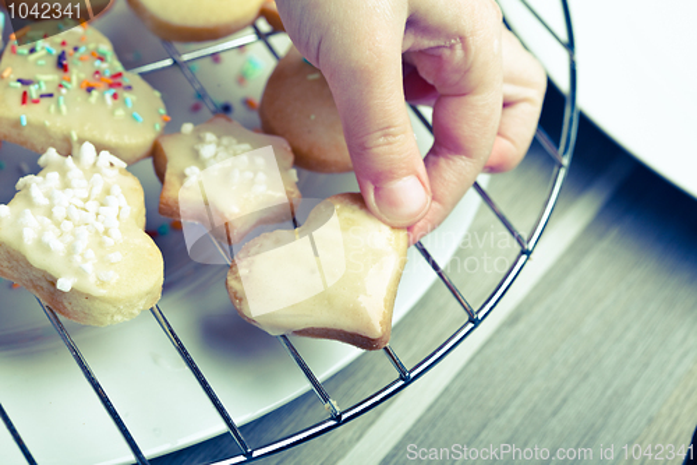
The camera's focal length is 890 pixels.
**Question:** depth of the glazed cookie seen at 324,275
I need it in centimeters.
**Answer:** Approximately 24 cm.

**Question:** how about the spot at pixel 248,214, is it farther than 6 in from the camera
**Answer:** Yes.

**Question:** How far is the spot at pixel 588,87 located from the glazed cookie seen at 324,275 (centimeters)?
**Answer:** They're about 12 cm apart.

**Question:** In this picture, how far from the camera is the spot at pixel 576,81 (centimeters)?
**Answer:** Somewhere near 29 cm.

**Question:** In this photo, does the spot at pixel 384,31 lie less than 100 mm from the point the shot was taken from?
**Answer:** No.

